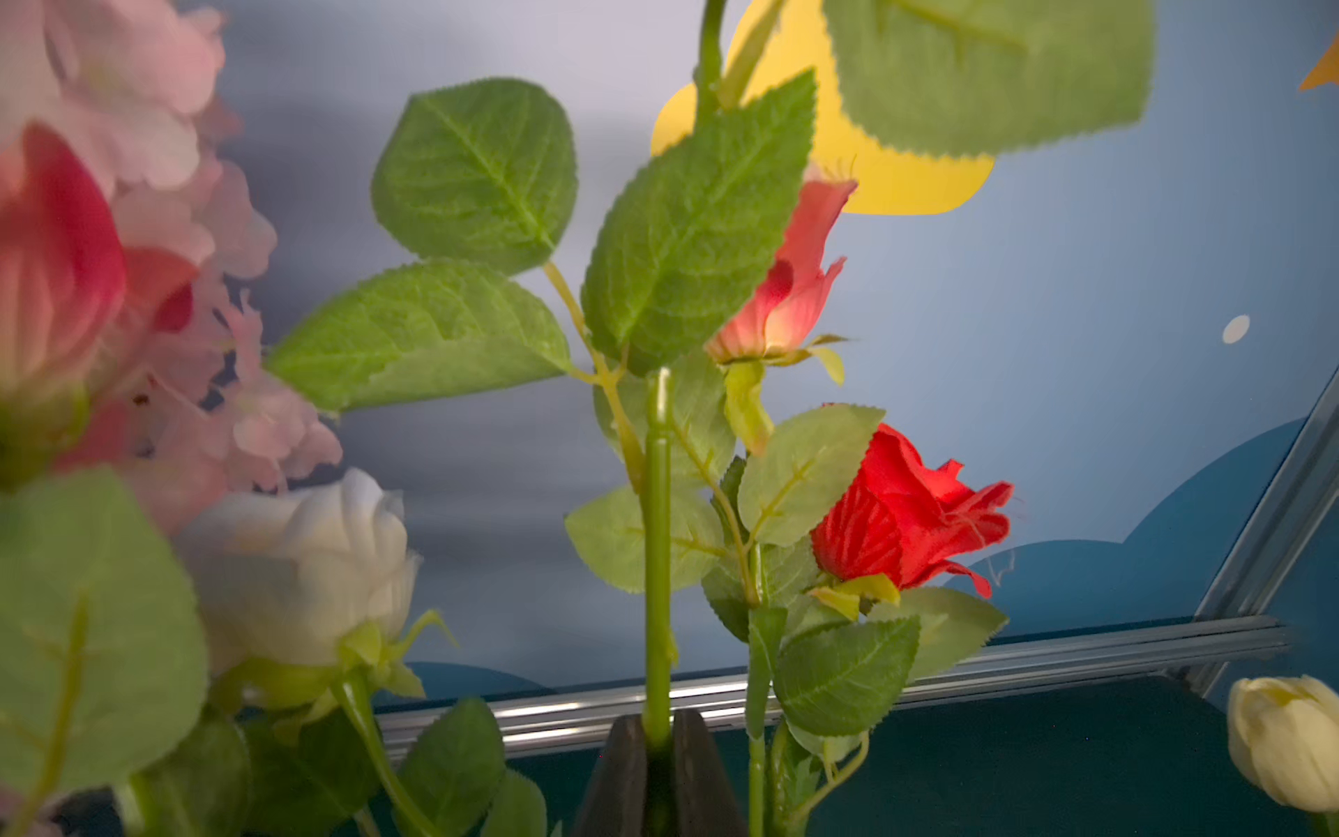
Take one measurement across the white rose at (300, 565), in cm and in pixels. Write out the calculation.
Actual size ≈ 4.5 cm
Edges: (279, 495), (331, 664)
Size in the image = √((331 − 279)² + (664 − 495)²) = 177 px
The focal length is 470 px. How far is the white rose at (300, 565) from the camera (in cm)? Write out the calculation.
Distance from the camera = focal length × actual size ÷ size in the image = 470 × 4.5 ÷ 177 = 11.9 cm
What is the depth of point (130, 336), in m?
0.10
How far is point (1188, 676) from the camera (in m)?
0.55
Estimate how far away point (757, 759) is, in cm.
15.1
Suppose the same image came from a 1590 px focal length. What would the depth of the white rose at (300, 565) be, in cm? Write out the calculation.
Distance from the camera = focal length × actual size ÷ size in the image = 1590 × 4.5 ÷ 177 = 40.4 cm
